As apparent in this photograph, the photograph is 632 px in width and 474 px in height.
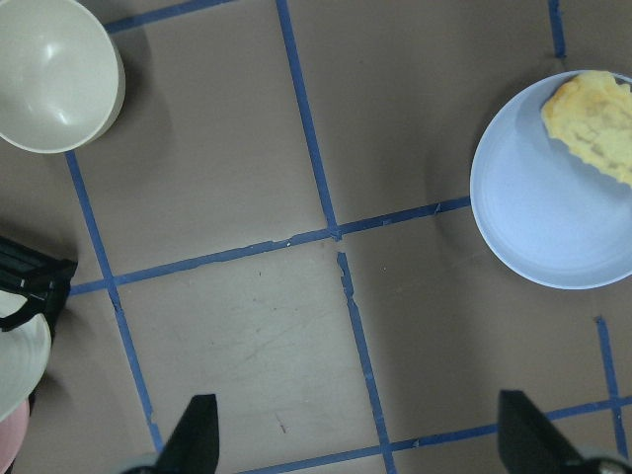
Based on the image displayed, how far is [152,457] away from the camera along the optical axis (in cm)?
50.2

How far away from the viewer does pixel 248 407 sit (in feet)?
1.608

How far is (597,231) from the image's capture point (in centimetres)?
44.6

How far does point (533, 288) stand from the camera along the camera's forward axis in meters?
0.460

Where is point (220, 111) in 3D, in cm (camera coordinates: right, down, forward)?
(-9.8, -12.3, 44.8)

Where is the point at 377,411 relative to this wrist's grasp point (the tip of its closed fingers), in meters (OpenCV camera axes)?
(0.049, 0.127, 0.324)

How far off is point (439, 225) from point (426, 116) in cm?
10.8

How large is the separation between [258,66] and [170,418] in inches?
14.96

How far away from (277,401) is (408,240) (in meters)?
0.220

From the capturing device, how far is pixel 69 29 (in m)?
0.431

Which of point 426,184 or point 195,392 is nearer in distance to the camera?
point 426,184

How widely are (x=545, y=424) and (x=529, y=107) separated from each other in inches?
14.70

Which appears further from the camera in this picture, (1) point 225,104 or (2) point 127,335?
(2) point 127,335

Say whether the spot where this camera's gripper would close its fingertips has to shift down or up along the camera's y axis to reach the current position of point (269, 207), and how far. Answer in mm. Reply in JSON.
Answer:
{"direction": "up", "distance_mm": 87}

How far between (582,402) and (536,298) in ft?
0.402

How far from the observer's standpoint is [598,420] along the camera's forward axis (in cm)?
47.5

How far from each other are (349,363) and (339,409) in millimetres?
52

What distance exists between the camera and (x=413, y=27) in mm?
429

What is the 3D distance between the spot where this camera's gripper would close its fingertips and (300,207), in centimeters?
31.1

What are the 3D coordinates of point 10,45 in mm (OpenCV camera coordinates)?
(-292, -179, 427)

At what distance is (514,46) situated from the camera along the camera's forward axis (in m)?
0.428

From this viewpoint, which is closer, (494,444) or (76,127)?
(76,127)

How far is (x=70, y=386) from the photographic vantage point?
1.628 feet

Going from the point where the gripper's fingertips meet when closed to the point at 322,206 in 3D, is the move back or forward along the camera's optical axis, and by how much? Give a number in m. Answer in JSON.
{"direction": "forward", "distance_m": 0.296}

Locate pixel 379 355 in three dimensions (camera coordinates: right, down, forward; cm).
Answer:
(6.2, 12.4, 47.5)
